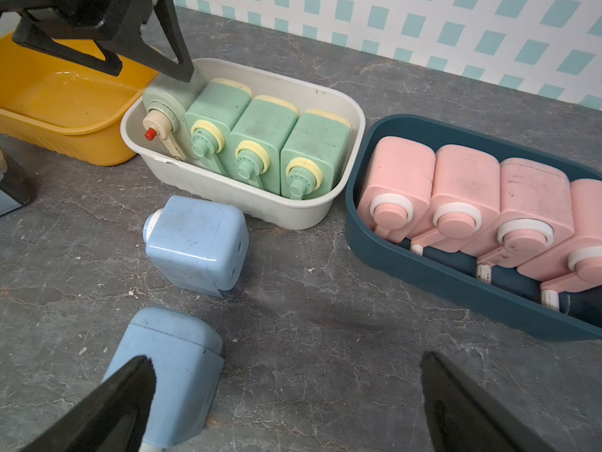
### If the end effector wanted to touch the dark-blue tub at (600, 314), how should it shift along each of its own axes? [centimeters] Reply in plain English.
Using the gripper's own axes, the move from the fingertips to the dark-blue tub at (600, 314) is 27.5 cm to the right, 8.5 cm down and 11.7 cm forward.

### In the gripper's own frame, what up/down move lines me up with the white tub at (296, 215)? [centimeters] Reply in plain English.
For the arm to point straight at the white tub at (296, 215), its up/down shift in the gripper's own frame is 2.0 cm down.

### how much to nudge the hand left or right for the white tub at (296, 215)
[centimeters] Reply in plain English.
1.0 cm to the right to line up with the white tub at (296, 215).

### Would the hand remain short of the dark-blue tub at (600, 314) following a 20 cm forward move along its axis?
No

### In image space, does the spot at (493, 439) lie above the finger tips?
No.

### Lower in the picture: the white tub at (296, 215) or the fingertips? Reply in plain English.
In the picture, the fingertips appear lower than the white tub at (296, 215).

